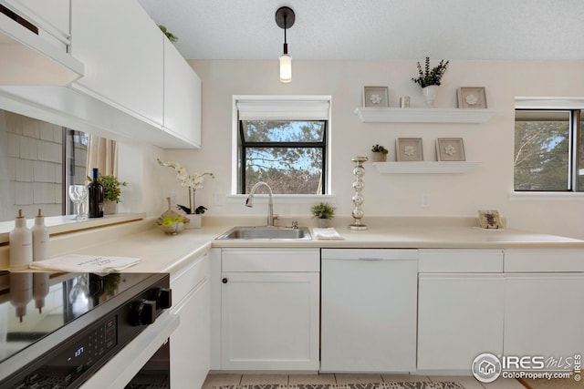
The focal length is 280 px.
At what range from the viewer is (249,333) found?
163 centimetres

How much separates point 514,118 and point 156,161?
9.42 ft

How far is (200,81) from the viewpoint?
2.23 m

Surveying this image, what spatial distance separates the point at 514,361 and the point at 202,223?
2257 millimetres

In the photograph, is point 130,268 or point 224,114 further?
point 224,114

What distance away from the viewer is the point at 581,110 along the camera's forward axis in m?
2.37

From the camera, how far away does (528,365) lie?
1.66 meters

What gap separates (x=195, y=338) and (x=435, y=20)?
2.46 meters

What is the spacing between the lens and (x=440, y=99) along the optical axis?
2275mm

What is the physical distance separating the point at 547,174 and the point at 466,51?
50.7 inches

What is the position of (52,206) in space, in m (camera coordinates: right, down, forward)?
(-1.49, 0.07, 1.74)

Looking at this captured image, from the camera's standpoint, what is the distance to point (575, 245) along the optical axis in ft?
5.24

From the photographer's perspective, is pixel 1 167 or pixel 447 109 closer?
pixel 1 167

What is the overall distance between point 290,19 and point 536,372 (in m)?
2.67

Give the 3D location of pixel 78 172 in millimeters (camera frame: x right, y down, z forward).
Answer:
(-1472, -151, 1927)

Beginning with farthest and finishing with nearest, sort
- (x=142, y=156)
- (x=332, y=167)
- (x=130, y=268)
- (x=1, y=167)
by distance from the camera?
(x=332, y=167) → (x=142, y=156) → (x=1, y=167) → (x=130, y=268)

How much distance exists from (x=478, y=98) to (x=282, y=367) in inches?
96.3

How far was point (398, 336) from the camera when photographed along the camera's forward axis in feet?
5.32

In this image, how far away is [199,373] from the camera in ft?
4.78

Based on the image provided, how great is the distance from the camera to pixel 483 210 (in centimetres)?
224

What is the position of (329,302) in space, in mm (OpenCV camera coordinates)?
(220, 632, 1623)

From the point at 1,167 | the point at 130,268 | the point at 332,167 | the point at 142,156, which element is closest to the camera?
the point at 130,268
